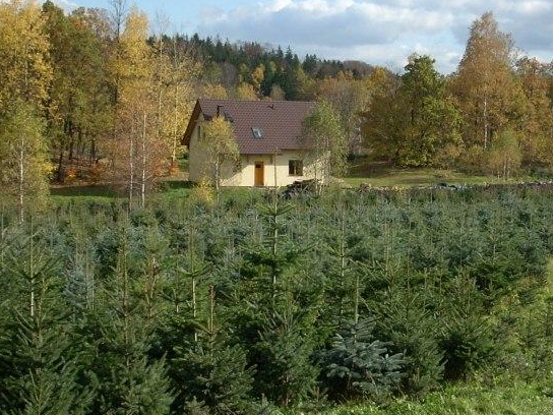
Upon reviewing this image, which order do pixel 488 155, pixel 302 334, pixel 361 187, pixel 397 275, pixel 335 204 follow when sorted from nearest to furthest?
pixel 302 334 → pixel 397 275 → pixel 335 204 → pixel 361 187 → pixel 488 155

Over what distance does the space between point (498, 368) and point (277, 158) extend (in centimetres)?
3445

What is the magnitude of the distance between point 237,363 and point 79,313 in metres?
2.94

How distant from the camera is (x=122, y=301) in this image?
28.4 feet

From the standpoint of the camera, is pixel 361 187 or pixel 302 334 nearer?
pixel 302 334

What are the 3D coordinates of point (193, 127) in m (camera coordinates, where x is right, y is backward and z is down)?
(-5.75, -46.56, -5.63)

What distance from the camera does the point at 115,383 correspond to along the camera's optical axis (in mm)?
8066

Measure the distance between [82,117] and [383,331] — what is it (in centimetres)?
3889

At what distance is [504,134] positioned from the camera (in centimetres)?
4252

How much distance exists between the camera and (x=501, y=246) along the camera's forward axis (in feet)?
60.0

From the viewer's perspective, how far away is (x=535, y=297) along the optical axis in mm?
16177

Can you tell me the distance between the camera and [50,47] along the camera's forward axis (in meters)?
42.8

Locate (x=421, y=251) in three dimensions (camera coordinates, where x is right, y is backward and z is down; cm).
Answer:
(383, -1688, 117)

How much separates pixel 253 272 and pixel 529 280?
11.0 meters

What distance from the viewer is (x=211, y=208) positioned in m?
25.2

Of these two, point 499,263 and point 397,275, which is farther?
point 499,263

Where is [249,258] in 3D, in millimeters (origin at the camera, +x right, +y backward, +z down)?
(-406, -10317, 806)

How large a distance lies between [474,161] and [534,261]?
29.3m

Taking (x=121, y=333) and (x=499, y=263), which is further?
(x=499, y=263)

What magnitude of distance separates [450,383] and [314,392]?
2.68 metres

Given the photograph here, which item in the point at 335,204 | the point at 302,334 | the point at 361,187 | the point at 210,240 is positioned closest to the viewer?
the point at 302,334

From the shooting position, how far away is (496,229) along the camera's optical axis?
20495mm

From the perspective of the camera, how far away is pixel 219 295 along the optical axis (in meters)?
11.1
